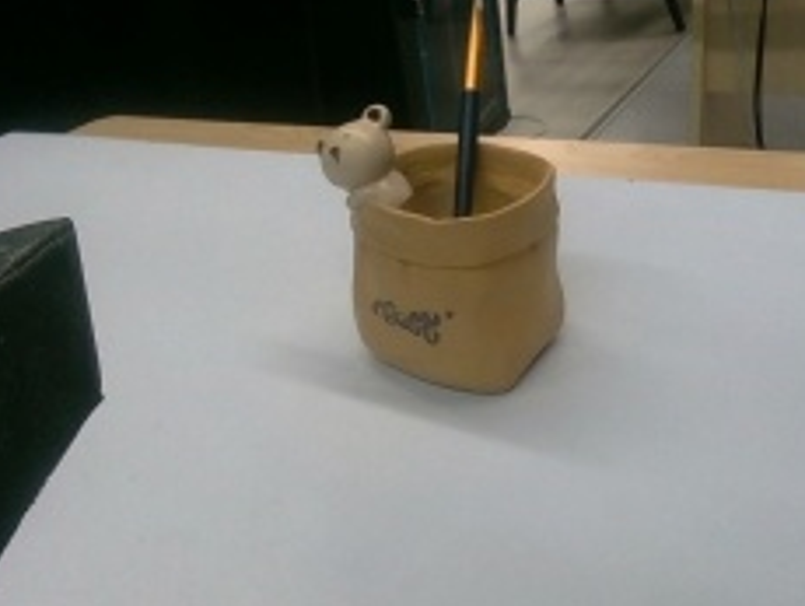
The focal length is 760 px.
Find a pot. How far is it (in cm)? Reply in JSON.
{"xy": [456, 292], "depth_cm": 27.0}
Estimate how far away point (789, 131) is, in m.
2.051
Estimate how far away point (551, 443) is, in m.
0.264
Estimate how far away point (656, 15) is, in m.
3.530
